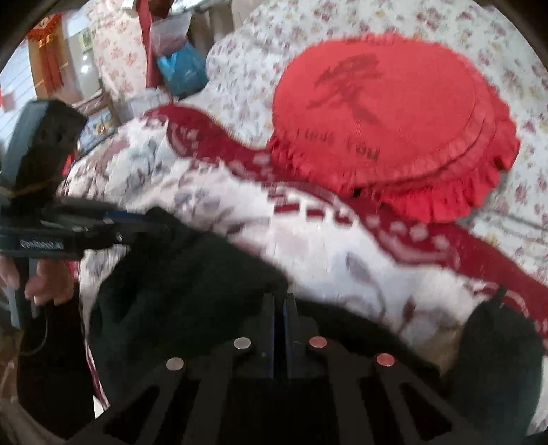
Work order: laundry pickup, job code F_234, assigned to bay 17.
Is it the case that the black pants at (187, 277) lies farther from the camera than the spot at (326, 204)? -> No.
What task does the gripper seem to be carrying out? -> Handling or picking up clothing
Checking: how far is the spot at (398, 87) from my camera right now? -> It's 18.6 centimeters away.
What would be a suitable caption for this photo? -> A gripper reaches toward dark clothing lying on a floral-patterned sofa with a red frilled cushion.
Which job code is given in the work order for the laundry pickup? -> The job code is F_234.
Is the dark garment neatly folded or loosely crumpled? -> Loosely crumpled
